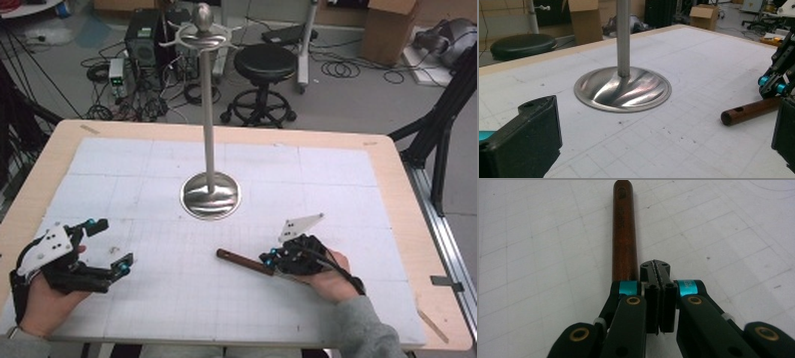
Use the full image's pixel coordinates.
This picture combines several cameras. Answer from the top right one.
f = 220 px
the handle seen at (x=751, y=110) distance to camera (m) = 0.288
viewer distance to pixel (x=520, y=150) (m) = 0.065
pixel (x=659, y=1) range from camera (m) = 2.745
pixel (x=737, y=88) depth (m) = 0.375
